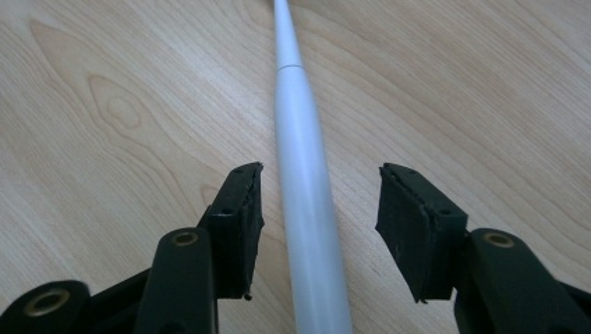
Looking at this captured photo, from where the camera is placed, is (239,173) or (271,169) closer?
(239,173)

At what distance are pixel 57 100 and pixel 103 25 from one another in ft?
0.179

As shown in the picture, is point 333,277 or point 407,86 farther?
point 407,86

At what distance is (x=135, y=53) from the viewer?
0.601 ft

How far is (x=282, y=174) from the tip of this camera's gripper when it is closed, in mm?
43

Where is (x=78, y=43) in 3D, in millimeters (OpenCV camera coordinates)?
(-133, -76, 185)

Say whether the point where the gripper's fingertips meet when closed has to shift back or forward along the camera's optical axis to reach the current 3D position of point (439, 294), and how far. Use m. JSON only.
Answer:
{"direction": "back", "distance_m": 0.040}

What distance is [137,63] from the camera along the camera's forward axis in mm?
182

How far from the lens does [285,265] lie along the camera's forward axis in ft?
0.509

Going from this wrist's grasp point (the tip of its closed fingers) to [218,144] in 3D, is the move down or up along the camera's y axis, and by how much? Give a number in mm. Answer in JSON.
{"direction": "up", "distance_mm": 19}

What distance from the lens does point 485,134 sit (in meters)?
0.170

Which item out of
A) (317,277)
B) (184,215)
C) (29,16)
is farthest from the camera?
(29,16)

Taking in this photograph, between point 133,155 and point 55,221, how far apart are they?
53mm

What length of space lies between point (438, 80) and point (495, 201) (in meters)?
0.075

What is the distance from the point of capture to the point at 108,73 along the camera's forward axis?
0.181 metres

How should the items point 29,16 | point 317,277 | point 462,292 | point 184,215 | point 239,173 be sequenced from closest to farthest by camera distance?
point 462,292 < point 239,173 < point 317,277 < point 184,215 < point 29,16

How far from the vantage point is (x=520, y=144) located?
0.169 metres

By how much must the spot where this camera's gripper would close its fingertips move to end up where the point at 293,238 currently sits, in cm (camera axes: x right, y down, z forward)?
(-1.0, 2.9, 3.5)

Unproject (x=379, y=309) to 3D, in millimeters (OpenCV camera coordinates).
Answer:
(42, 71, 150)

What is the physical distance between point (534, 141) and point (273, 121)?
147 mm

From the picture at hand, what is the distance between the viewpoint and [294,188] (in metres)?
0.149

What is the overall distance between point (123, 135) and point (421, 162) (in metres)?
0.168

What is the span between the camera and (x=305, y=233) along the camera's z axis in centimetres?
14.6

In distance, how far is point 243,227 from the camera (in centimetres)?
7.3

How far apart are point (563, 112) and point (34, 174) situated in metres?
0.302

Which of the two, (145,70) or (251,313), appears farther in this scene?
(145,70)

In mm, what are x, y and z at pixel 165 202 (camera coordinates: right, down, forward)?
(-70, 19, 163)
